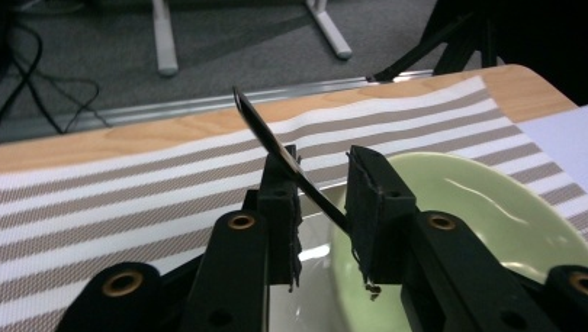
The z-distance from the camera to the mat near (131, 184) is 20.6 cm.
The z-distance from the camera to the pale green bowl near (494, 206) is 15.9 cm.
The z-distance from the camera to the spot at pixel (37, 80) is 108.7 cm.
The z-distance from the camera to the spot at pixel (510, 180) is 15.3 cm.
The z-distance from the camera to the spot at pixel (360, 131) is 25.4 cm.
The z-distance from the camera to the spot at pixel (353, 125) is 25.8 cm.
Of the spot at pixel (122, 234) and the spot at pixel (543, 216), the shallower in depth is the spot at pixel (543, 216).
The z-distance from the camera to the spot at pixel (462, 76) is 32.7 cm.
